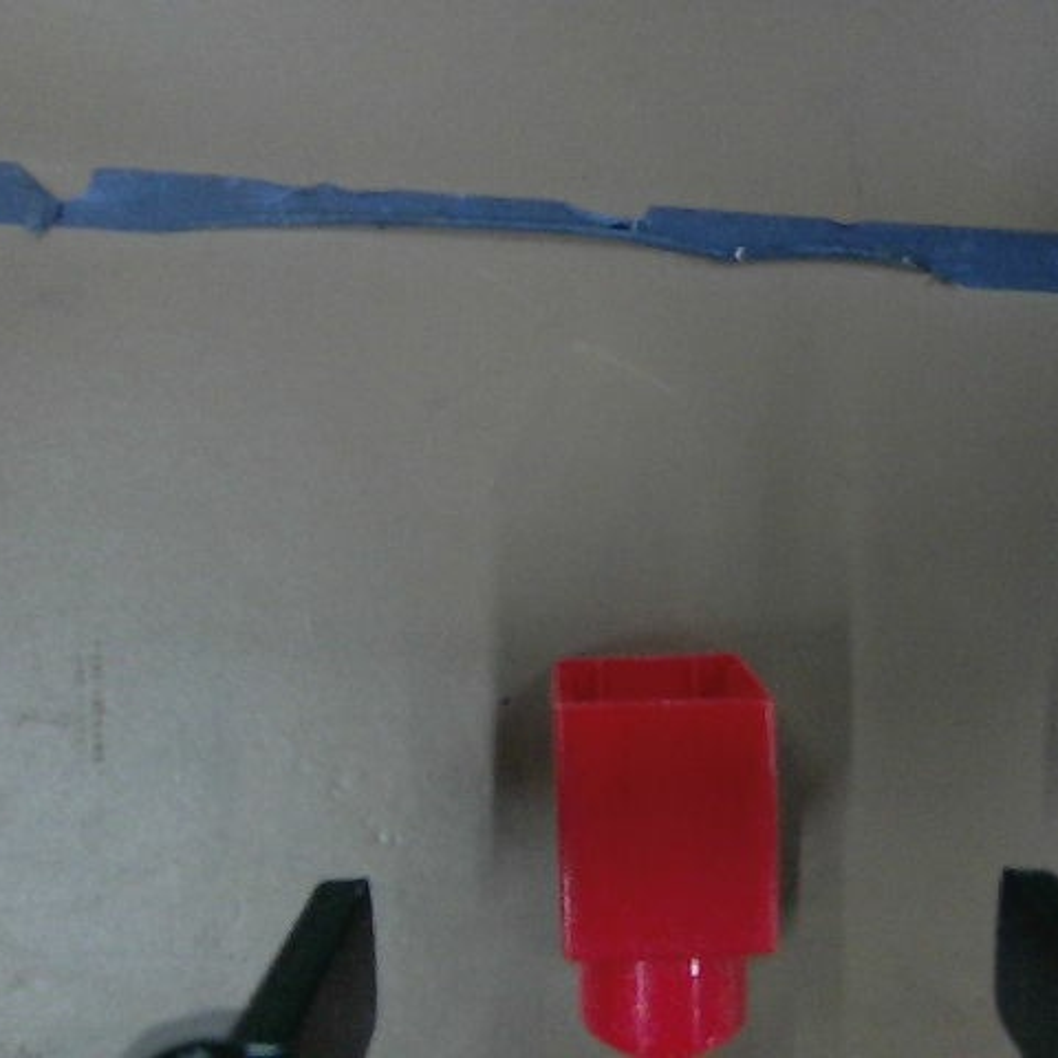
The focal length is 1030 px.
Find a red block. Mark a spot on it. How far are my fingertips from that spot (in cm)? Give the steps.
Where the fingertips would meet: pixel (679, 898), depth ≈ 16.0 cm
Red block: pixel (666, 739), depth ≈ 14.3 cm
Ahead = object depth - fingertip depth = 14.3 - 16.0 = -1.7 cm
Right of the fingertips ≈ -0.3 cm
Down from the fingertips ≈ -2.8 cm
Straight-line distance = √(ahead² + right² + down²) = √((-1.7)² + (-0.3)² + (-2.8)²) = 3.3 cm
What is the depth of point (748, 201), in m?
0.17
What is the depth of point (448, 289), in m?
0.17
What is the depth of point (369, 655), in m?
0.17
